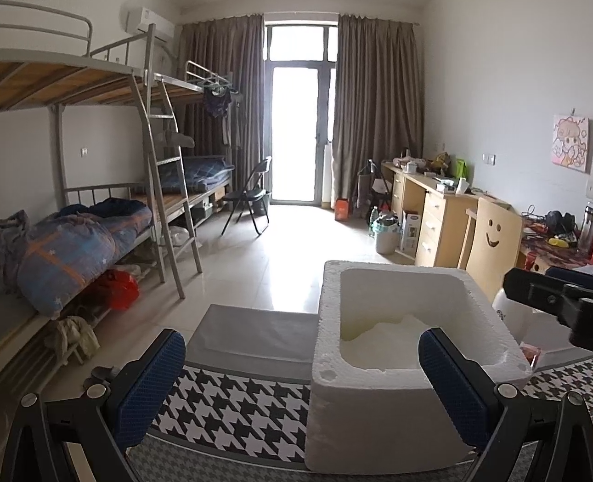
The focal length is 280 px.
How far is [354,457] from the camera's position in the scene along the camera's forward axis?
190 millimetres

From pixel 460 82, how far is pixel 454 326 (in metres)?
2.80

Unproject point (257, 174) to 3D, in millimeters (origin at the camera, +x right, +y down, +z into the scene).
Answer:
(-437, -746, 3100)

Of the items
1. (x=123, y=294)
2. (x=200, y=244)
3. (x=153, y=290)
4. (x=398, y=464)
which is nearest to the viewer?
(x=398, y=464)

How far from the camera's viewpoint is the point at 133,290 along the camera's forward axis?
1451mm

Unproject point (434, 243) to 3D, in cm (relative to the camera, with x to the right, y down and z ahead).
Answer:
(92.6, 1.4, 175.1)

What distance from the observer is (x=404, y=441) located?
174 millimetres

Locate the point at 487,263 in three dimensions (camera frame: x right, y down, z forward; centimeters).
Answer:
(85.5, 9.7, 105.9)

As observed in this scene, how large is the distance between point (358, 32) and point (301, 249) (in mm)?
2855

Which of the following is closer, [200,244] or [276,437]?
[276,437]

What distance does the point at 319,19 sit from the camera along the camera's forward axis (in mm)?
2844

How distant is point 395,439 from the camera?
0.17m

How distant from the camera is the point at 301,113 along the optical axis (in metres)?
3.43

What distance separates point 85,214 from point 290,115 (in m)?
2.77

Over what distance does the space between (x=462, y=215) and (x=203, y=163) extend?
9.293 feet

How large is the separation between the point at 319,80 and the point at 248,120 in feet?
3.48

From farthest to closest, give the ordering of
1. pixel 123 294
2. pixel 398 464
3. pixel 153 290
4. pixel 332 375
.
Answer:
pixel 153 290
pixel 123 294
pixel 398 464
pixel 332 375

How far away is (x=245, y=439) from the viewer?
0.819 ft

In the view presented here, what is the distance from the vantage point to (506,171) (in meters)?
1.57

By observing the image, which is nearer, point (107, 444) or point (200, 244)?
point (107, 444)

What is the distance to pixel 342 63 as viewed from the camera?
300.5cm

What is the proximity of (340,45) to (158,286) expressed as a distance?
131.97 inches

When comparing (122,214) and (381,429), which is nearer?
(381,429)
